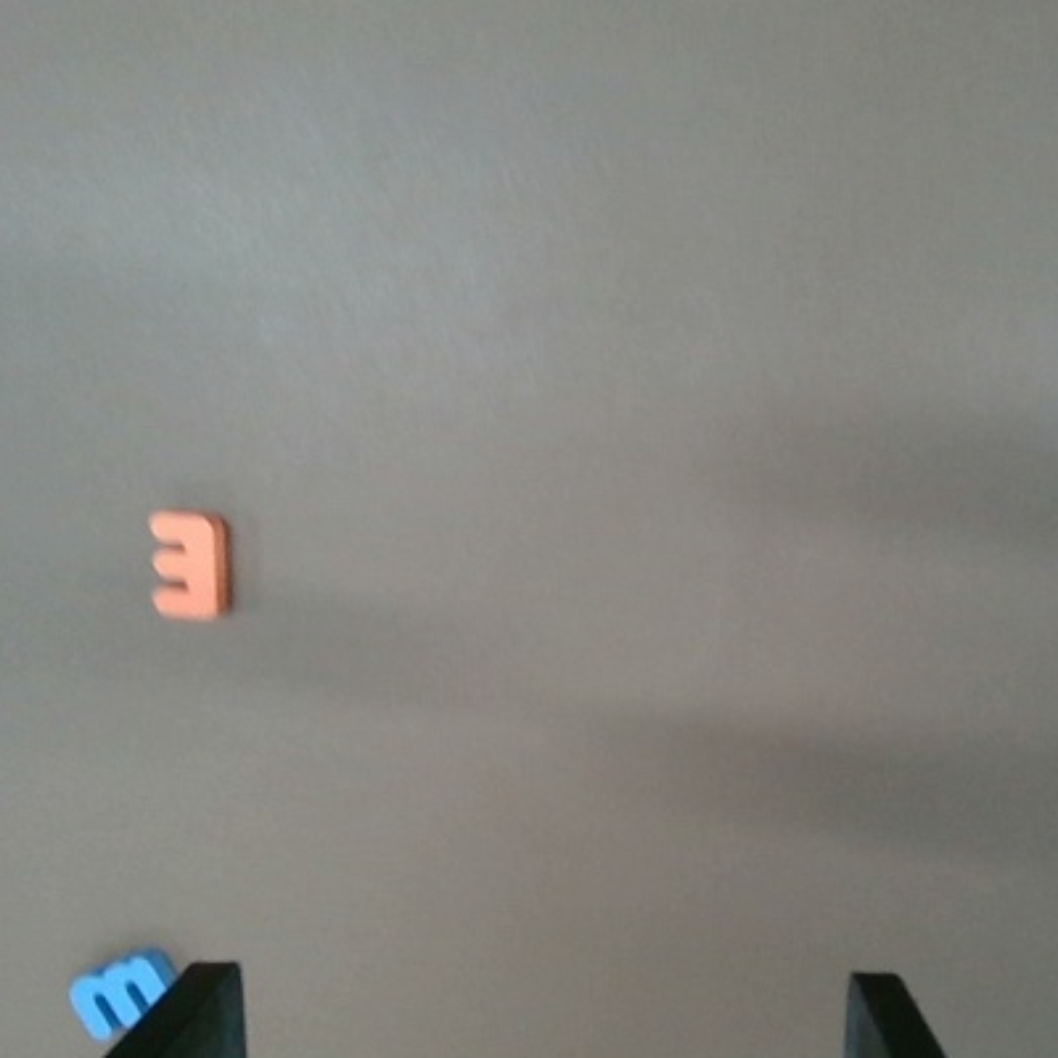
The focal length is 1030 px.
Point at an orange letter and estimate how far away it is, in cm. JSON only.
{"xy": [191, 564], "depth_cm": 31.1}
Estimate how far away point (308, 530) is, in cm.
31.3
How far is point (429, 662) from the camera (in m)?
0.319
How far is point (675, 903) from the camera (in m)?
0.332
